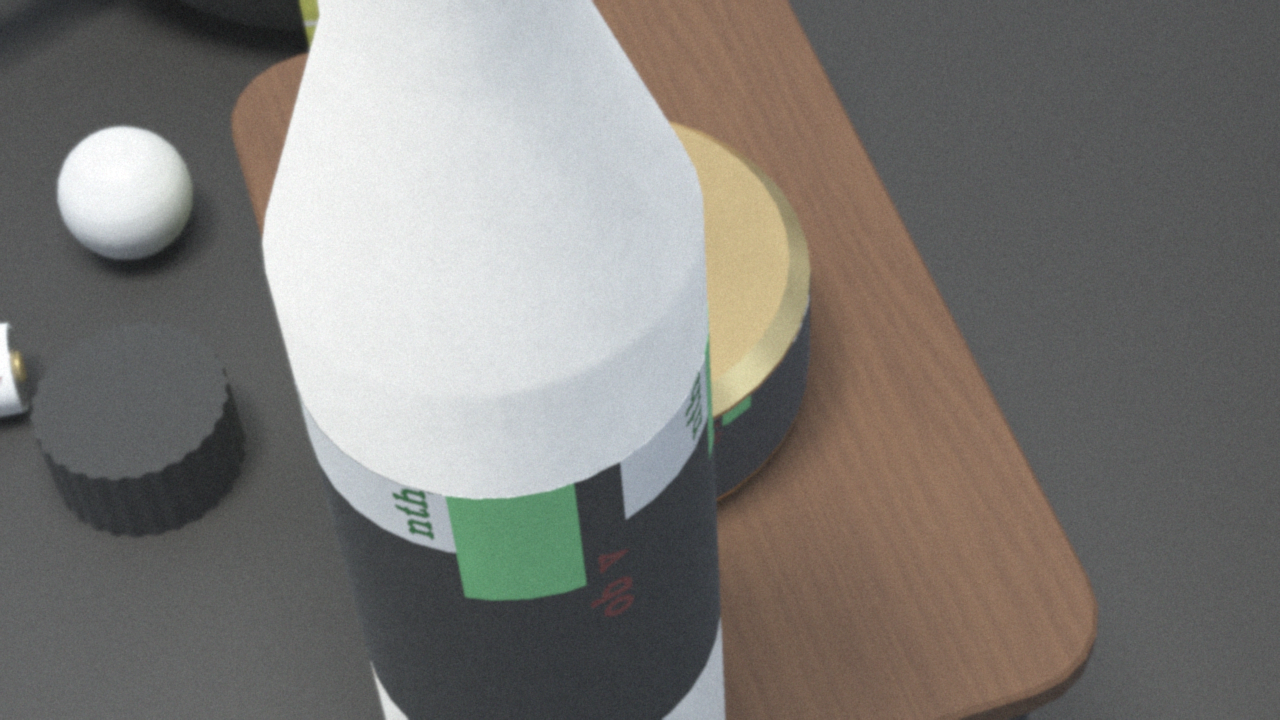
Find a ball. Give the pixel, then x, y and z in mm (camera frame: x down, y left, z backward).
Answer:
[125, 193], at (-49, 151, -697)

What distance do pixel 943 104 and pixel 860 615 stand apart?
0.339 metres

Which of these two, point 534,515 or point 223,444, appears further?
point 223,444

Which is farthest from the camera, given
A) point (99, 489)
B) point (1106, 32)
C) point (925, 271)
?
point (1106, 32)

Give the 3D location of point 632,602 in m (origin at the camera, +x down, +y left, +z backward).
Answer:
(0.036, 0.001, -0.352)

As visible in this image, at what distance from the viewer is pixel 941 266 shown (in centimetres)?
70.9

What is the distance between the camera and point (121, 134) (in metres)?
0.706

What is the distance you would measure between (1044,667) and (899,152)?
32.9 centimetres

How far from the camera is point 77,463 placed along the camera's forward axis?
0.645 metres

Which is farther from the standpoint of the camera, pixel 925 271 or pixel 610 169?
pixel 925 271

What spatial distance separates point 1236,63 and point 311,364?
50.7 centimetres

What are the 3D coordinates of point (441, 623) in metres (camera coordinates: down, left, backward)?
(0.039, 0.029, -0.350)

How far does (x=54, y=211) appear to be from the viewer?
0.741 meters

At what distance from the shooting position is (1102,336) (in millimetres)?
690

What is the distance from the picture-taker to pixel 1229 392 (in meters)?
0.675

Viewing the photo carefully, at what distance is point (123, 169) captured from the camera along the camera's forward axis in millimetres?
698

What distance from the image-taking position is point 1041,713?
24.19 inches

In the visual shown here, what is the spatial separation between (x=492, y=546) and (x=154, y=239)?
402 millimetres
